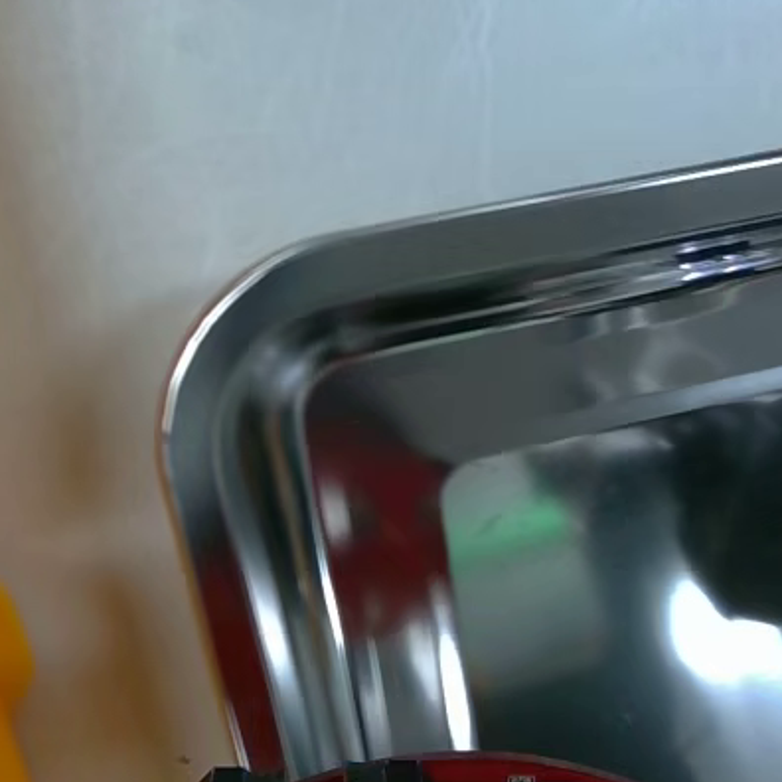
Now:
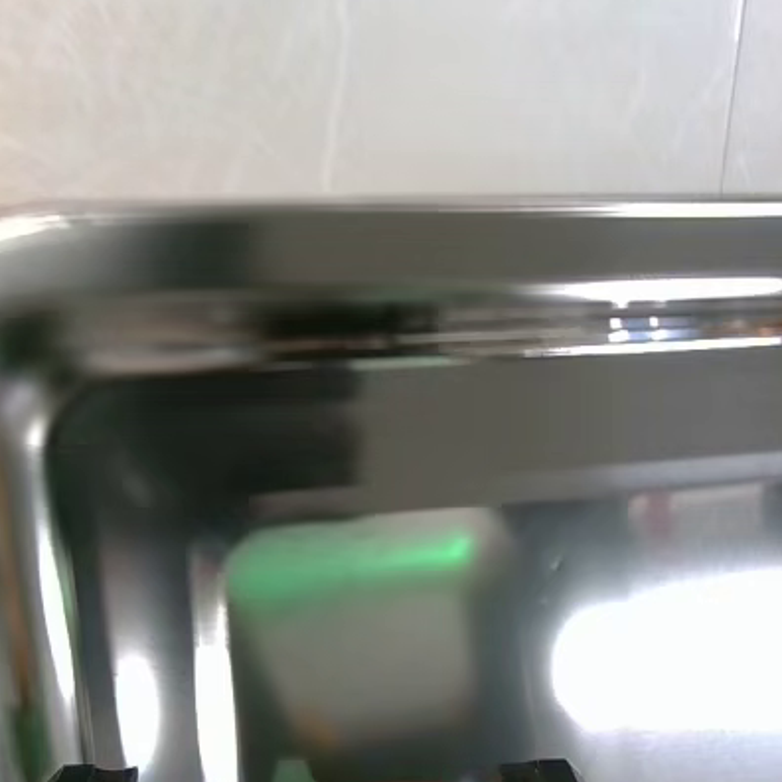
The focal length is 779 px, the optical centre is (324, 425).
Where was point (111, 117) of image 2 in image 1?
[322, 161]
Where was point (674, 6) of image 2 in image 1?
out of view
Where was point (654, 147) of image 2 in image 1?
[745, 108]
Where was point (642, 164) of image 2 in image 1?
[737, 124]
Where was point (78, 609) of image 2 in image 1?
[331, 542]
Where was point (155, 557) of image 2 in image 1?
[385, 495]
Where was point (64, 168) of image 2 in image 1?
[291, 206]
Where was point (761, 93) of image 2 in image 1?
out of view
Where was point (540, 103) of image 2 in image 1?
[646, 91]
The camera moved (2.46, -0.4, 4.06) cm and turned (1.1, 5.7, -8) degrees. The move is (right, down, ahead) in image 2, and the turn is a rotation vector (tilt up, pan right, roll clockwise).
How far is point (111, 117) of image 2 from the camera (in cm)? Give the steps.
Match in image 1: (322, 161)
Lens distortion: small
With the camera's turn undone = (322, 161) rotated by (-1.1, -5.7, 8) degrees = (280, 174)
Shift in x = 280 − 111 = 169 px
Pixels from centre = 280 − 324 = -44 px
Depth = (focal length × move right − pixels from centre × move ahead) / shift = (779 × 2.46 − (-44) × 4.06) / 169 = (1916.34 − (-178.64)) / 169 = 2094.98 / 169 = 12.4 cm
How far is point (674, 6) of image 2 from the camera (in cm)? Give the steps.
Match in image 1: out of view, so can't triangulate
Depth by eye ≈ 13.4 cm
